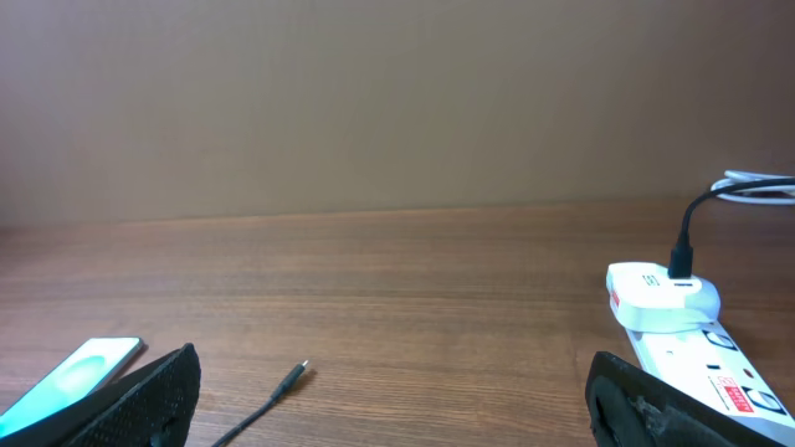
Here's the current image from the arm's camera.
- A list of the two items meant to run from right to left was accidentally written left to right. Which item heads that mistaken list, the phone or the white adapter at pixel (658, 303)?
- the phone
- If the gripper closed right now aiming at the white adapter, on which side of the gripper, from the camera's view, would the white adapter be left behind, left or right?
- right
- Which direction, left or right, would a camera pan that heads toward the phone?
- left
